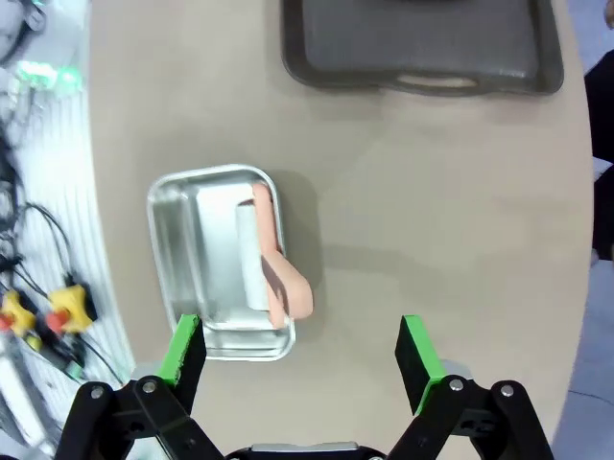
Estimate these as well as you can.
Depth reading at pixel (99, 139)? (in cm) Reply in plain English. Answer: About 35.9 cm from the camera.
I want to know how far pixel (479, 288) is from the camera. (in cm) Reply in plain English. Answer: Approximately 34.0 cm.
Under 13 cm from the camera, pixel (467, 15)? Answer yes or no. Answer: No.
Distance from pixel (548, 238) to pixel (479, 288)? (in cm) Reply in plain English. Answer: Around 9.9 cm.
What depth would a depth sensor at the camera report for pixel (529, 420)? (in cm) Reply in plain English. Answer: 7.0 cm from the camera.
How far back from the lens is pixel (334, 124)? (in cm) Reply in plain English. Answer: Approximately 32.6 cm.
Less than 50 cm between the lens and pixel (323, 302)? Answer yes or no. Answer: Yes.
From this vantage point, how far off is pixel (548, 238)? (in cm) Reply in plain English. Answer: The camera is 32.0 cm from pixel (548, 238).
